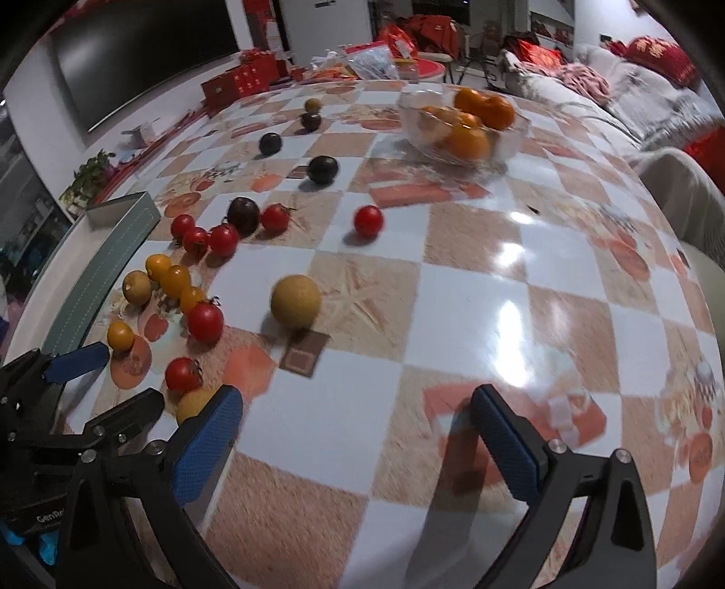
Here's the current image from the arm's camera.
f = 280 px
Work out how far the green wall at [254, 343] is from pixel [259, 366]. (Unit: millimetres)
Not in frame.
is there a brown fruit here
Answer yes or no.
Yes.
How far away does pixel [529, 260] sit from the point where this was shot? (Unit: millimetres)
148
